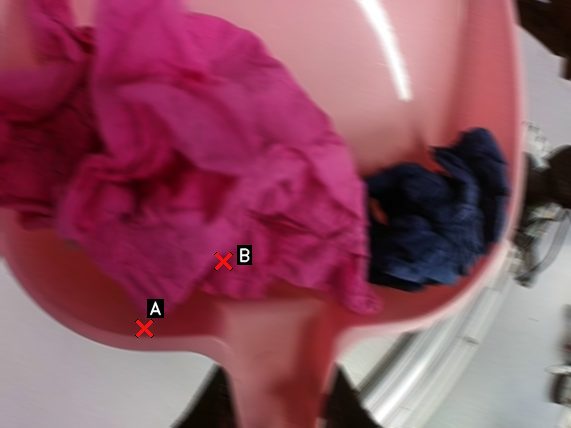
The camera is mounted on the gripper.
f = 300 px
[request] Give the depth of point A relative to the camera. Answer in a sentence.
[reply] Seen from the camera, point A lies at a depth of 6.4 centimeters.
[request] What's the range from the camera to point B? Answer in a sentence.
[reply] Measured from the camera, point B is 6.4 centimeters away.
